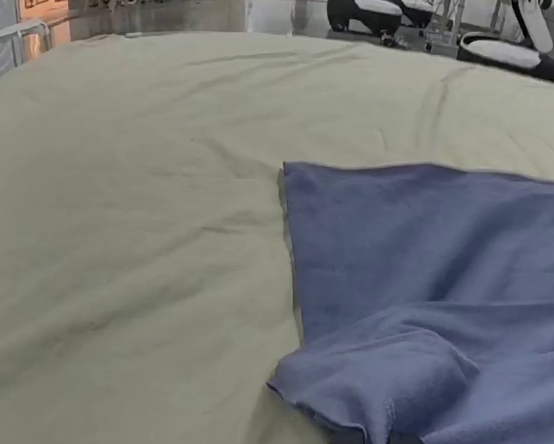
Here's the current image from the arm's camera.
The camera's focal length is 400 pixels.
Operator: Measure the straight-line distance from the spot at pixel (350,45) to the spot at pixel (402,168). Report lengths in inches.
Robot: about 26 inches
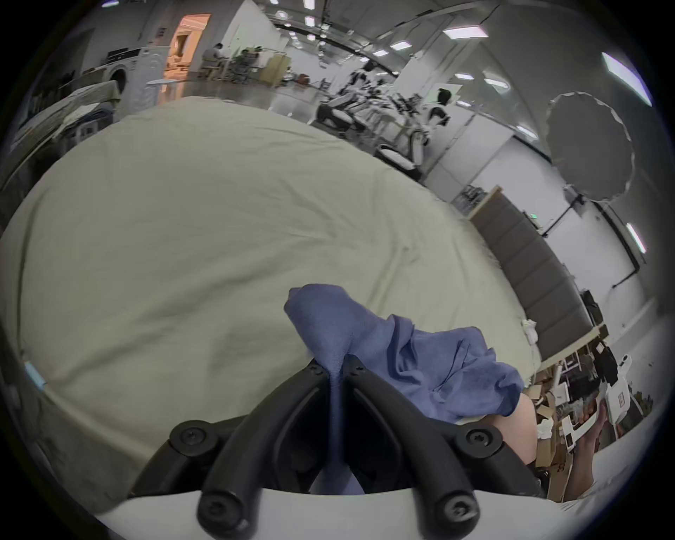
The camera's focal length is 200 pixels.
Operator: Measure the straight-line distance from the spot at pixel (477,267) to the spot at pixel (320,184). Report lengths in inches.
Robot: about 25 inches
